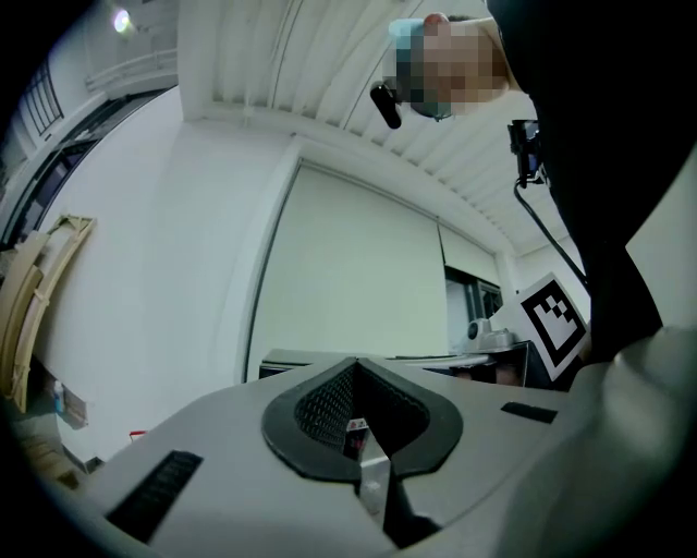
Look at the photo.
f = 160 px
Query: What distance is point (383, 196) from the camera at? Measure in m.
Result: about 1.578m
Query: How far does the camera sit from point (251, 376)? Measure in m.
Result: about 0.694m
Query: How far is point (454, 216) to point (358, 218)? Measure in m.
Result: about 1.384m
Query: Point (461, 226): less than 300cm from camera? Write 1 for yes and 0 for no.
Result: 1
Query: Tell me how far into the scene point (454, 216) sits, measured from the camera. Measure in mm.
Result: about 1824mm
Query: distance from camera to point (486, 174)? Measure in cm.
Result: about 142.9cm
